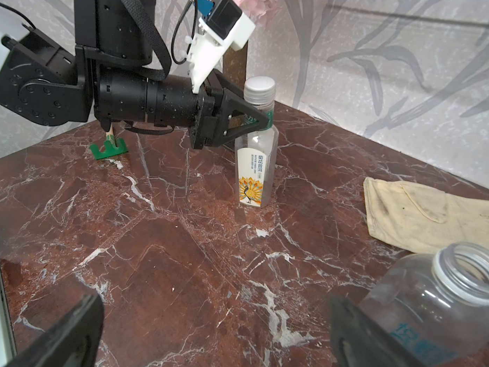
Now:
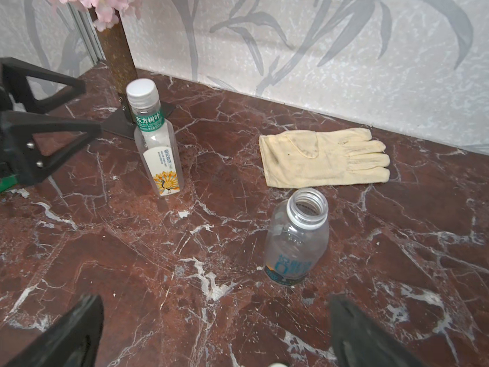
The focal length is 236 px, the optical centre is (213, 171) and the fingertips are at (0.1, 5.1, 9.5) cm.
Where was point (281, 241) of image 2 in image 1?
[407, 305]
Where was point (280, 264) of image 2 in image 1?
[396, 338]
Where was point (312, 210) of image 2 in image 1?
[479, 277]
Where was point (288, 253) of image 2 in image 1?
[416, 326]
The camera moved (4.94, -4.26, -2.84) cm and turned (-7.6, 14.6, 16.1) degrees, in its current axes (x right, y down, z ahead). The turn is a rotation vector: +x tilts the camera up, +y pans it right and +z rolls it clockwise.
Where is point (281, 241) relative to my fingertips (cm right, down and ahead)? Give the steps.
Same point in image 1: (407, 305)
Lens distortion: small
With the camera's turn undone = (407, 305) rotated by (7.6, -14.6, -16.1) degrees = (335, 211)
Disparity in x = 335 - 281 = 54 px
Pixels from centre = 335 - 213 = 122 px
Depth = (focal length * move right - pixels from centre * move ahead) / disparity = (236 * 4.94 - 122 * (-2.84)) / 54 = (1165.84 - (-346.48)) / 54 = 1512.32 / 54 = 28.0 cm
Right of the camera ≈ 8.1 cm
Down from the camera ≈ 7.8 cm
From the fingertips = (right, down, depth) - fingertips = (8.1, 7.8, 28.0) - (0.1, 5.1, 9.5) = (8.0, 2.7, 18.5) cm
If I closed now, would that point be between the fingertips? no
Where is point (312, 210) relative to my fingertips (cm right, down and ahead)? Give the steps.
Same point in image 1: (479, 277)
Lens distortion: small
With the camera's turn undone = (479, 277) rotated by (7.6, -14.6, -16.1) degrees = (377, 172)
Disparity in x = 377 - 312 = 65 px
Pixels from centre = 377 - 213 = 164 px
Depth = (focal length * move right - pixels from centre * move ahead) / disparity = (236 * 4.94 - 164 * (-2.84)) / 65 = (1165.84 - (-465.76)) / 65 = 1631.6 / 65 = 25.1 cm
Right of the camera ≈ 10.7 cm
Down from the camera ≈ 3.9 cm
From the fingertips = (right, down, depth) - fingertips = (10.7, 3.9, 25.1) - (0.1, 5.1, 9.5) = (10.6, -1.2, 15.6) cm
If I closed now, would that point be between the fingertips? no
